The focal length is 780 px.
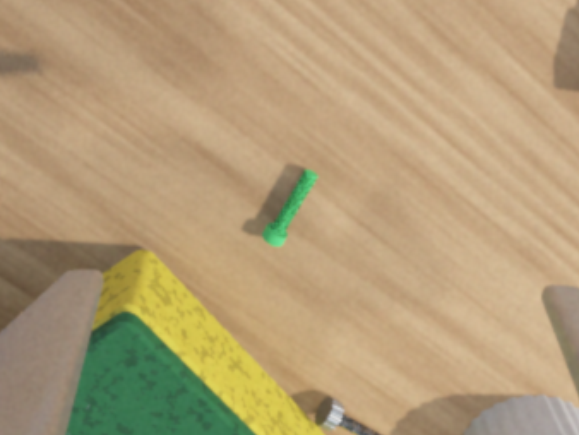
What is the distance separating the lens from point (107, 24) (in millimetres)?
181

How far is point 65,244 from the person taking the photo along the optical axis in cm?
20.9

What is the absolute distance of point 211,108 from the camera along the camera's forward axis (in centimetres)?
19.2

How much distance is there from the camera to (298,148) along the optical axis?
19.7cm

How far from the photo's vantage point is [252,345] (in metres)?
0.227

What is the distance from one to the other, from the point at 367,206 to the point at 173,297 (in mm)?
56

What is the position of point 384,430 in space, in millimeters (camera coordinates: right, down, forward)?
(29, 66, 244)

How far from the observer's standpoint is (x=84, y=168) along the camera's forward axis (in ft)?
0.650

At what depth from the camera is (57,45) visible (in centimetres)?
18.3

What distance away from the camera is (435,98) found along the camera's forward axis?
0.192 m

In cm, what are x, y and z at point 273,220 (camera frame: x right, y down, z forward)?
(-0.4, 0.1, 20.7)
